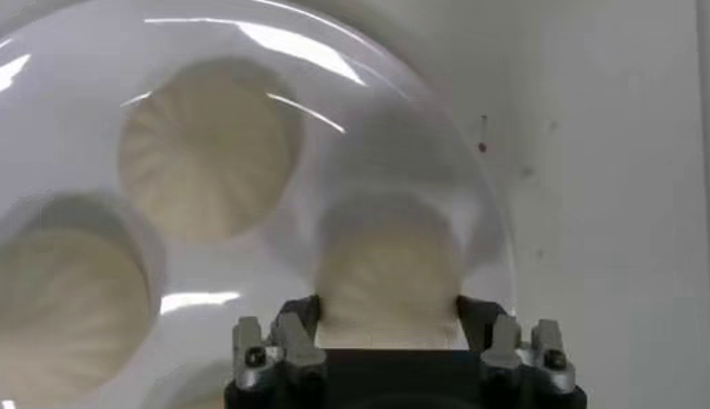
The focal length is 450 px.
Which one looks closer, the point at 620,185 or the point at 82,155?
the point at 82,155

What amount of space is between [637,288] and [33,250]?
32.9 centimetres

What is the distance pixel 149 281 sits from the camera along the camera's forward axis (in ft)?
0.781

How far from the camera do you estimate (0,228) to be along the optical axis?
0.226 m

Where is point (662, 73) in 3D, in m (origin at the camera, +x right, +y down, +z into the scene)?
(0.192, -0.081, 0.273)

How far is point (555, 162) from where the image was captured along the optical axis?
26.6 cm

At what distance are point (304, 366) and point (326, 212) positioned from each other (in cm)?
11.2

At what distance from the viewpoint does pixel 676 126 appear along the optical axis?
0.901ft

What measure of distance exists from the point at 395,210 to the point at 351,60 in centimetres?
8.3

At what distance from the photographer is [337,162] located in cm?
24.5

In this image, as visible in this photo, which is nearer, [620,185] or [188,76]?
[188,76]

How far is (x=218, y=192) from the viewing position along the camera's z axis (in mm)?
218

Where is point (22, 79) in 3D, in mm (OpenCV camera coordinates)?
(-156, -59, 214)

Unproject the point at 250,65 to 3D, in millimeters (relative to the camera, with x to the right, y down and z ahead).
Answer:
(-53, -71, 232)

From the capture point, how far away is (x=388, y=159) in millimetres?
245

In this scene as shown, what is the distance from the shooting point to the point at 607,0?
0.880ft

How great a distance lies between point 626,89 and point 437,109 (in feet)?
0.425

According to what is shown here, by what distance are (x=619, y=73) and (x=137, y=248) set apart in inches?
11.61

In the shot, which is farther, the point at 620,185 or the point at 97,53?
the point at 620,185

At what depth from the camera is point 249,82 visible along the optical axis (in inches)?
9.18

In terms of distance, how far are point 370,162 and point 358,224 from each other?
0.035 metres
